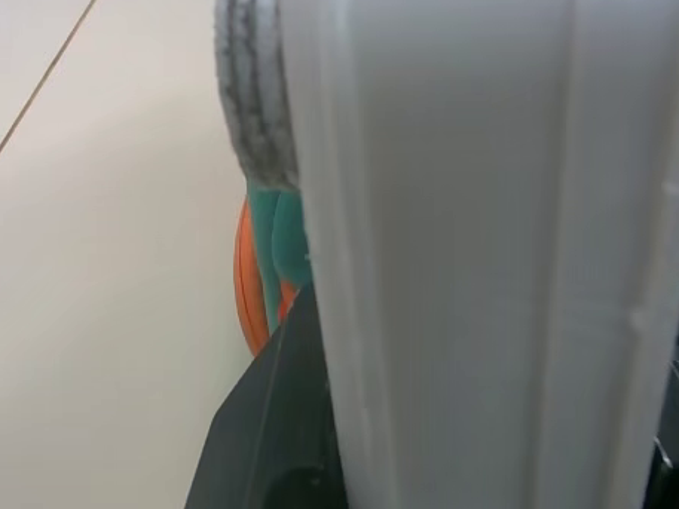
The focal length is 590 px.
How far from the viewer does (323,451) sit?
0.193 ft

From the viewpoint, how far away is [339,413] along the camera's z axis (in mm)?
59

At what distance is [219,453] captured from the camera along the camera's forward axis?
6.1cm

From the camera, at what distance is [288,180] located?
0.207 ft
